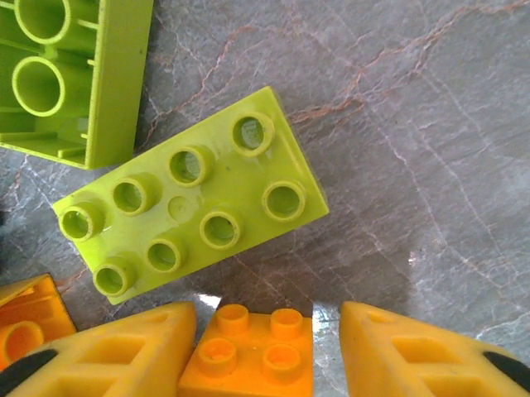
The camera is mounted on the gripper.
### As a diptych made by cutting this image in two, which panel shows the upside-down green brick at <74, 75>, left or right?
Left

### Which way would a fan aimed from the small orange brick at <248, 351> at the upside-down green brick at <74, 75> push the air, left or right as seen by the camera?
Left

